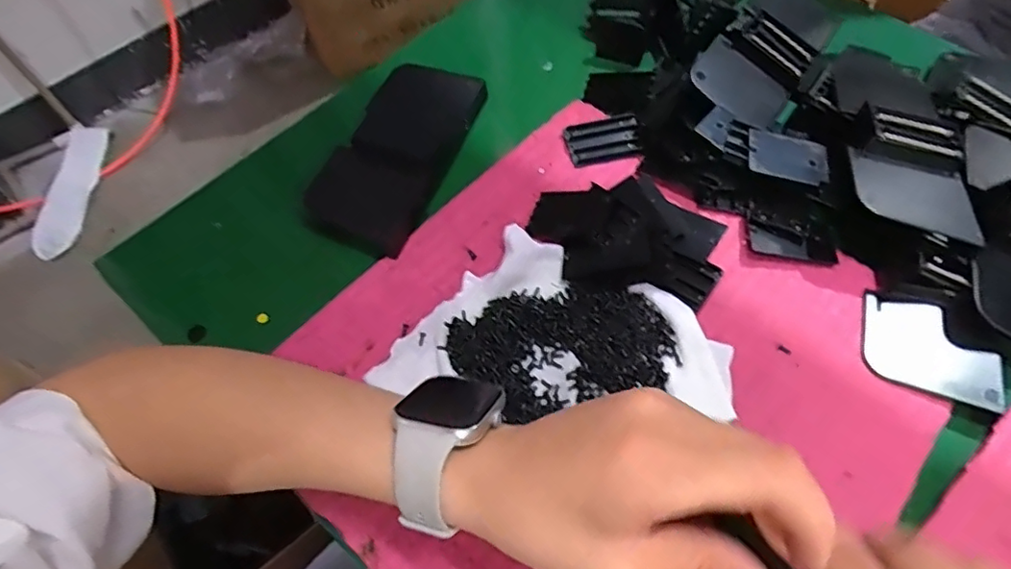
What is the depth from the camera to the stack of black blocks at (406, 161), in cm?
41.1
